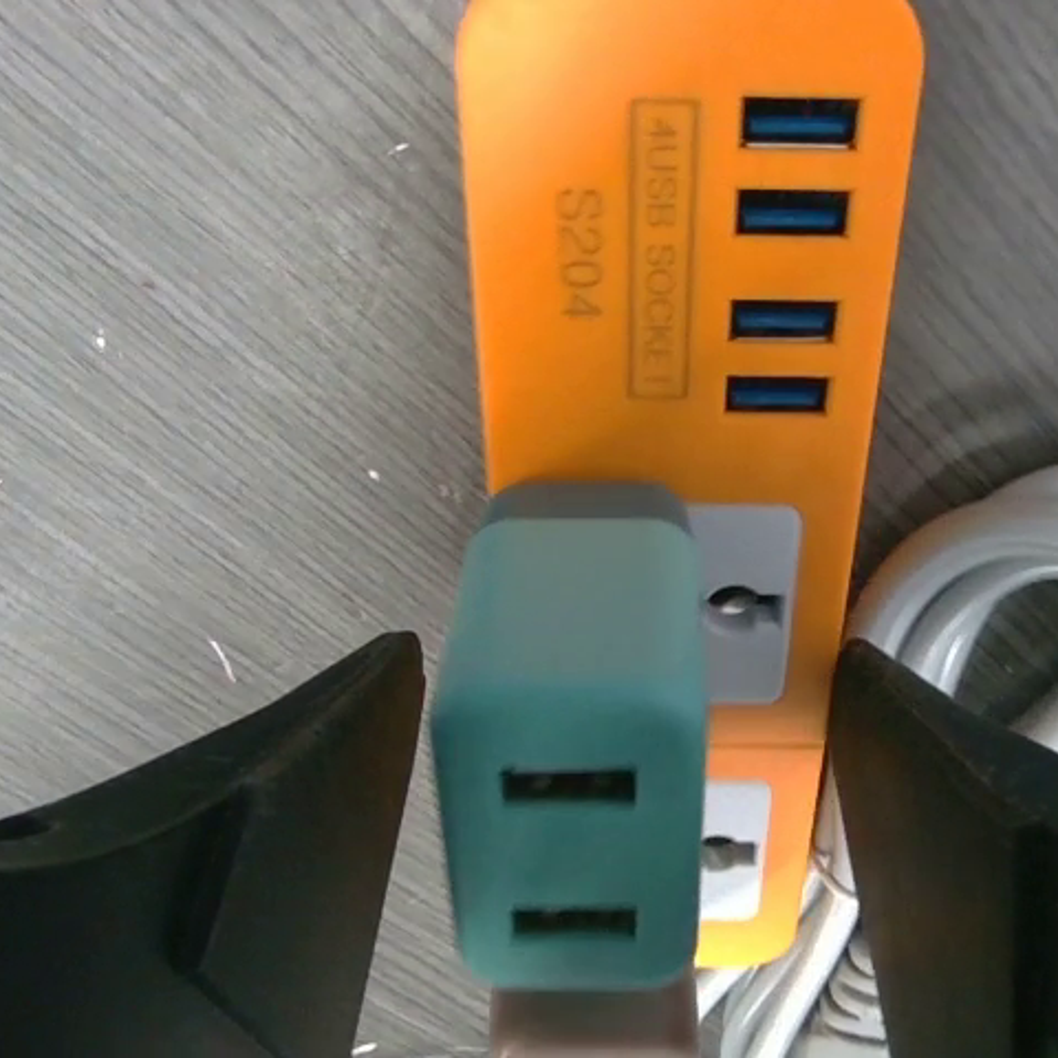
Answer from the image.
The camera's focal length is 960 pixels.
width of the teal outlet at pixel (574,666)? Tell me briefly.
The teal outlet at pixel (574,666) is roughly 2.7 cm across.
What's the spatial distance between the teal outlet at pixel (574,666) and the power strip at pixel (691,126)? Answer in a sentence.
The distance from the teal outlet at pixel (574,666) to the power strip at pixel (691,126) is 5.7 cm.
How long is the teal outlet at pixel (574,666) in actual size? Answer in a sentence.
The length of the teal outlet at pixel (574,666) is about 5.9 cm.
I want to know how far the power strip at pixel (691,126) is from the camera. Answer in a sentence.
The power strip at pixel (691,126) appears at a camera distance of 9.9 cm.
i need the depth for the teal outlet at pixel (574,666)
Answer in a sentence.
The teal outlet at pixel (574,666) lies at roughly 9.5 cm from the camera.
